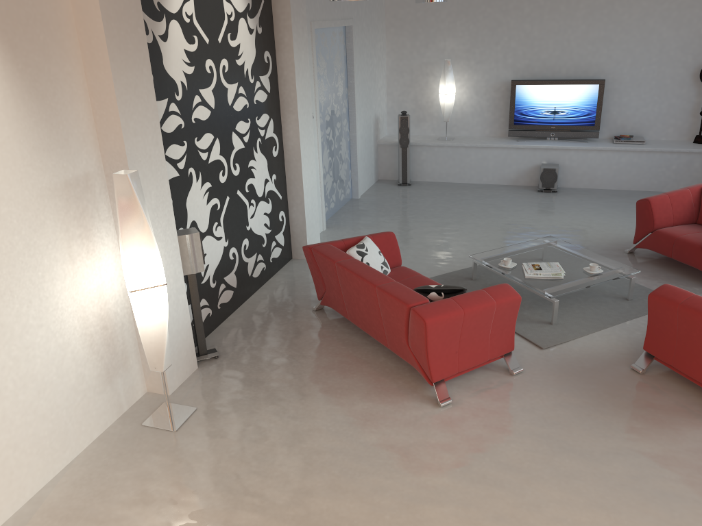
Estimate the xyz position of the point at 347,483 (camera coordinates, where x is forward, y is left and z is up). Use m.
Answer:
(3.64, 0.02, -1.33)

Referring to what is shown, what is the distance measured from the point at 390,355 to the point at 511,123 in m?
5.97

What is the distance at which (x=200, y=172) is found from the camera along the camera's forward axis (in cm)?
509

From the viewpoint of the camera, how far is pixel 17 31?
3.27 metres

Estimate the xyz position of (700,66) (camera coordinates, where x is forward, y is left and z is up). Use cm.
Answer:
(878, -505, 285)

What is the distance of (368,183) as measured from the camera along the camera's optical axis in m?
9.77

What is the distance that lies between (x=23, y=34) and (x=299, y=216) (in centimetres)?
381

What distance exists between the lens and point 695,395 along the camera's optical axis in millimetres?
4324

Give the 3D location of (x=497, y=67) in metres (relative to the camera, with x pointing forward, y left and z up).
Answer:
(9.64, -2.32, 3.10)

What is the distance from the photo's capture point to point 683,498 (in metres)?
3.43

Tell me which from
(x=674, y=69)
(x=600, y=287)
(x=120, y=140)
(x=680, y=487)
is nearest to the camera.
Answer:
(x=680, y=487)

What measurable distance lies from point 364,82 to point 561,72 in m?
3.06

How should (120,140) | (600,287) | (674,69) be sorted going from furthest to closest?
1. (674,69)
2. (600,287)
3. (120,140)

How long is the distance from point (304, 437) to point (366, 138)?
20.5ft

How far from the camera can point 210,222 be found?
531 cm

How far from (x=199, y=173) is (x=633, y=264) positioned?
4608 millimetres

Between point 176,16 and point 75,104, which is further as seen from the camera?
point 176,16

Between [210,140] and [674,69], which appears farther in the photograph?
[674,69]

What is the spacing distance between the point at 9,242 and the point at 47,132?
68cm

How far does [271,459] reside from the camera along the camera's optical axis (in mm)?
3869

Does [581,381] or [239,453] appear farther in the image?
[581,381]

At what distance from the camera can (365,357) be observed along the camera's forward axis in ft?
16.3

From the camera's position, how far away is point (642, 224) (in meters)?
6.53
